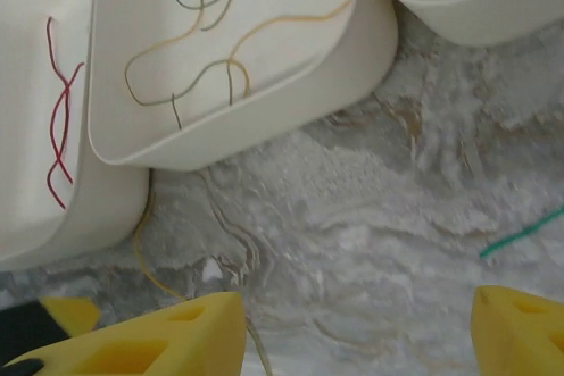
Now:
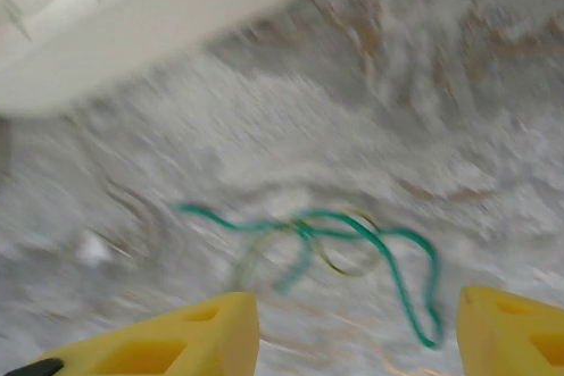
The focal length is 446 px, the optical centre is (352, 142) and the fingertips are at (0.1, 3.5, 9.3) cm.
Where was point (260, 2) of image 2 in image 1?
[342, 100]
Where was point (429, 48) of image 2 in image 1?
[453, 132]
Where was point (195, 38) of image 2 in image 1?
[295, 121]
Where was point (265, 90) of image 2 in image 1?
[340, 158]
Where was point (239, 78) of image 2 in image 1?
[323, 149]
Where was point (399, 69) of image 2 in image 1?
[433, 146]
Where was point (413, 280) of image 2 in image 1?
[439, 295]
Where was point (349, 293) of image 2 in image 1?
[393, 304]
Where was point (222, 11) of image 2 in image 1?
[316, 105]
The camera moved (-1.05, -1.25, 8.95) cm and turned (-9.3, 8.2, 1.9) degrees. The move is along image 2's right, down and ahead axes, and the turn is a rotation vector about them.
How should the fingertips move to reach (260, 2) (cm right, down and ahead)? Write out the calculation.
Same point in image 1: (342, 100)
Lens distortion: small, but the point shifts too little to triangulate reliably
Estimated depth: about 19.7 cm
Right of the camera = (x - centre x) * depth / focal length = (260 - 352) * 19.7 / 446 = -4.1 cm
Down from the camera = (y - centre y) * depth / focal length = (2 - 142) * 19.7 / 446 = -6.2 cm
Offset = (right, down, depth) - fingertips = (-4.1, -6.2, 19.7) - (0.1, 3.5, 9.3) = (-4.2, -9.7, 10.4) cm
If I closed now, would that point be between the fingertips? no
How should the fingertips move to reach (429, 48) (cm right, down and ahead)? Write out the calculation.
Same point in image 1: (453, 132)
Lens distortion: small
Without the rotation = (453, 132) rotated by (9.3, -8.2, -1.9) degrees = (387, 57)
Shift in x = 387 - 429 = -42 px
Pixels from centre = 387 - 352 = 35 px
Depth = (focal length * move right - pixels from centre * move ahead) / shift = (446 * (-1.05) - 35 * 8.95) / (-42) = (-468.3 - 313.25) / (-42) = -781.55 / (-42) = 18.6 cm
Right of the camera = (x - centre x) * depth / focal length = (429 - 352) * 18.6 / 446 = 3.2 cm
Down from the camera = (y - centre y) * depth / focal length = (48 - 142) * 18.6 / 446 = -3.9 cm
Offset = (right, down, depth) - fingertips = (3.2, -3.9, 18.6) - (0.1, 3.5, 9.3) = (3.1, -7.4, 9.3) cm
If I closed now, would that point be between the fingertips? no
